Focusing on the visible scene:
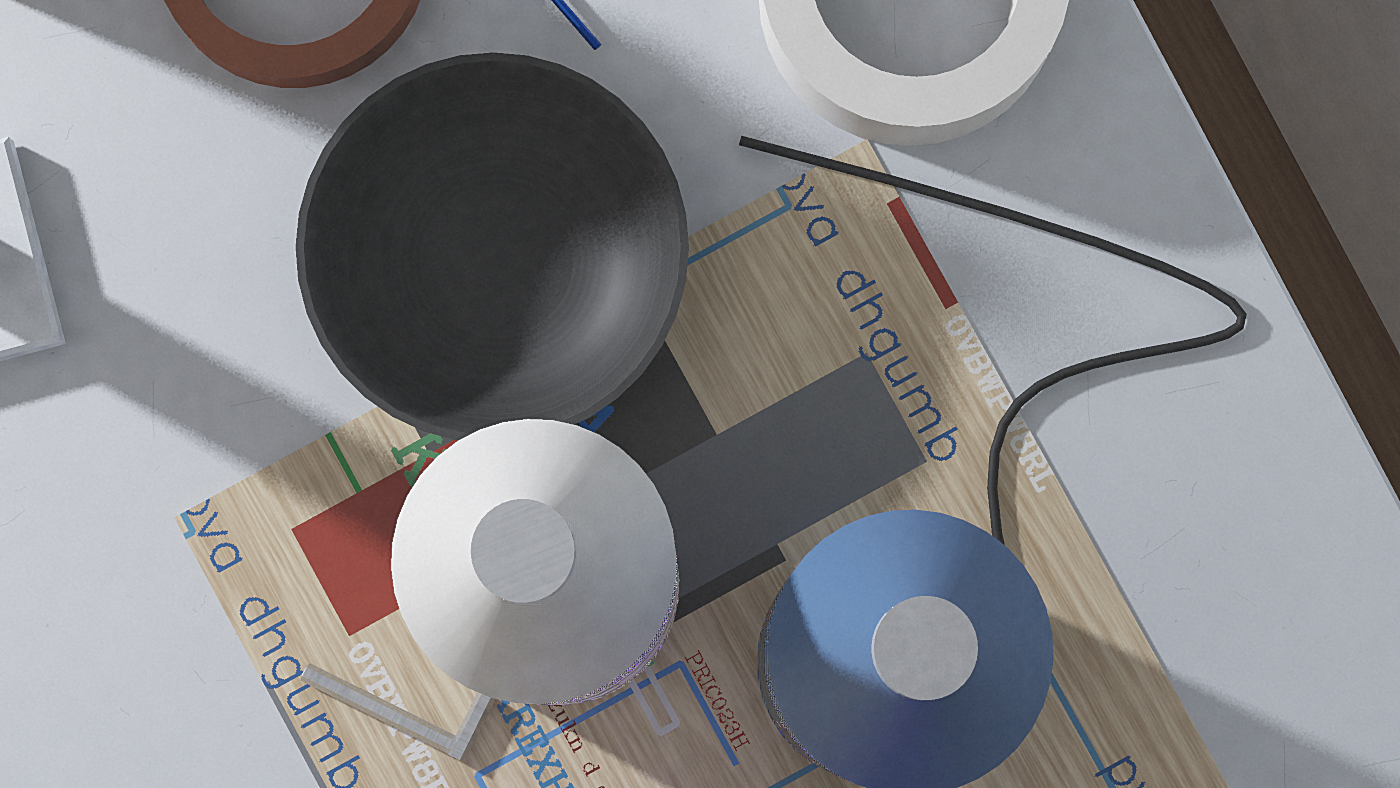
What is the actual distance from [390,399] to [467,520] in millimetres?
250

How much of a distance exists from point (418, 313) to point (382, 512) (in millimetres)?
75

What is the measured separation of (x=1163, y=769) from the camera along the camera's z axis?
1.431 m

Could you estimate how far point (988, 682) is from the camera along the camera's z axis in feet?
3.813

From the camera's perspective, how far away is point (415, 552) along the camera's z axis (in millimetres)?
1189

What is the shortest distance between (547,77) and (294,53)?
0.311 ft

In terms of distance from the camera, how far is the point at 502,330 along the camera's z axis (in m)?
1.440

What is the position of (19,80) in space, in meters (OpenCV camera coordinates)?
(-0.253, -0.117, 1.452)

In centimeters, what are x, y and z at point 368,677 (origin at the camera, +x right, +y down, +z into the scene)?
(-12.2, 10.4, 143.3)

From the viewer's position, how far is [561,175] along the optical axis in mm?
1443

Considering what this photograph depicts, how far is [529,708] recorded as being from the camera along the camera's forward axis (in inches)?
56.39

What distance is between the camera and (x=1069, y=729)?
4.698 feet

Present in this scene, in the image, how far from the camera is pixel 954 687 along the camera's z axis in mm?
1123

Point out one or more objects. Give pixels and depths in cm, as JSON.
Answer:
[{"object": "bowl", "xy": [491, 245], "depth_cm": 144.2}, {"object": "hex key", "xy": [402, 717], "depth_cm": 142.6}]

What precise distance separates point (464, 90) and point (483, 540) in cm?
33.6
